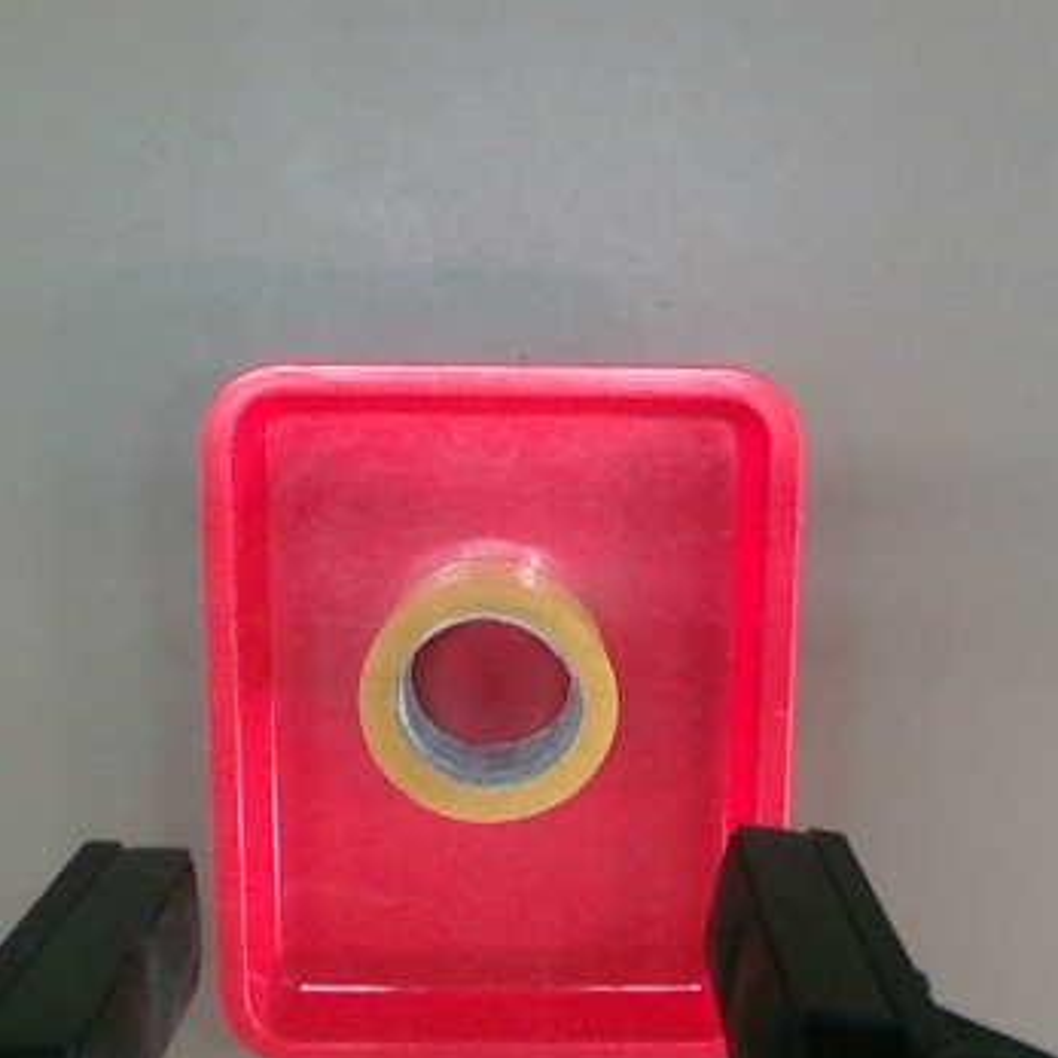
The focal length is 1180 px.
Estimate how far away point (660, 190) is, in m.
0.535
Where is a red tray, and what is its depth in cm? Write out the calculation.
Position in the image: (397, 931)
Edge pixels: (211, 716), (788, 716)
Size in pixels = 788 - 211 = 577 px
Real size ~ 26.2 cm
Depth = focal length * real size / size in pixels = 1180 * 26.2 / 577 = 53.6 cm
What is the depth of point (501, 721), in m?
0.565
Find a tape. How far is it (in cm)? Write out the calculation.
Position in the image: (458, 779)
Edge pixels: (361, 690), (617, 690)
Size in pixels = 617 - 361 = 256 px
Real size ~ 11.1 cm
Depth = focal length * real size / size in pixels = 1180 * 11.1 / 256 = 51.2 cm
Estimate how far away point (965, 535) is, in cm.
55.7
